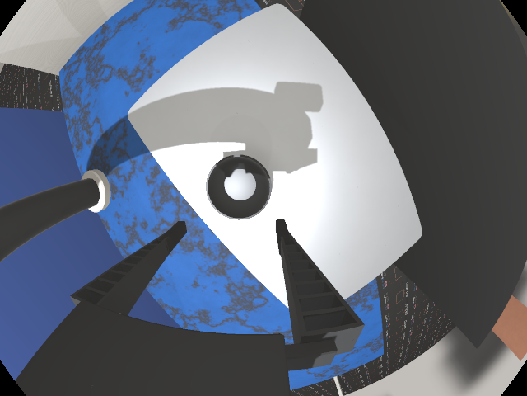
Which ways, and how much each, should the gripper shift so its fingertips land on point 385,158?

0.263m to the right, 0.058m up, 0.167m forward

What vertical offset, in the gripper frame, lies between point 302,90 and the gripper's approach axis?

0.166m up

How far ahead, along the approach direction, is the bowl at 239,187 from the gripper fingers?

0.156m

